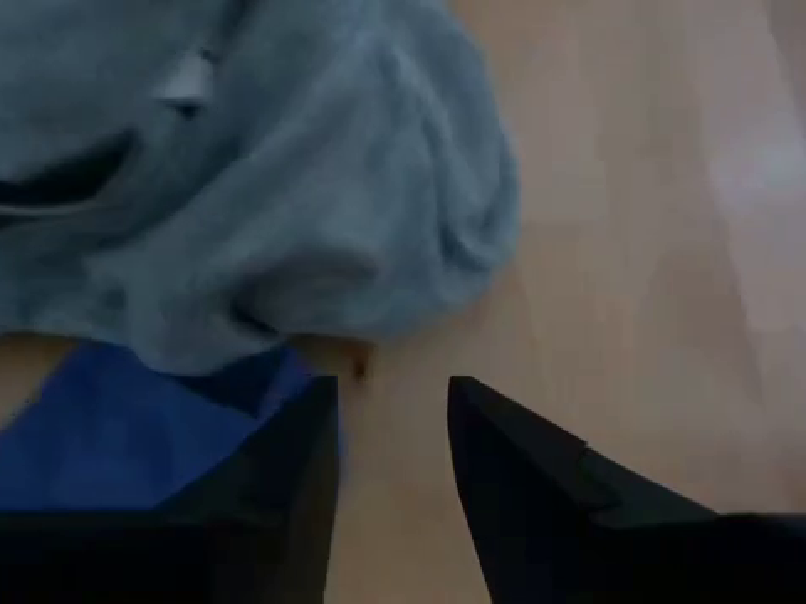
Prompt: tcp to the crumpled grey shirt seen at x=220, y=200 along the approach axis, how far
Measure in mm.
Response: 19 mm

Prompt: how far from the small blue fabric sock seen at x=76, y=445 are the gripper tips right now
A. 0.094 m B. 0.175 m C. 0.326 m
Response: A.

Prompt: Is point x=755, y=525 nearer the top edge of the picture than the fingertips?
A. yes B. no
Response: B.

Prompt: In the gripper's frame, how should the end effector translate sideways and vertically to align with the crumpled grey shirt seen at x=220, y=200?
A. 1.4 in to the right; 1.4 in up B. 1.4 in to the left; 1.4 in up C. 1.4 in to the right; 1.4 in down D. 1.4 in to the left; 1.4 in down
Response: B.

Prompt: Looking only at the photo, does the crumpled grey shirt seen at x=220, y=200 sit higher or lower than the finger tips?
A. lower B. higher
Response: B.

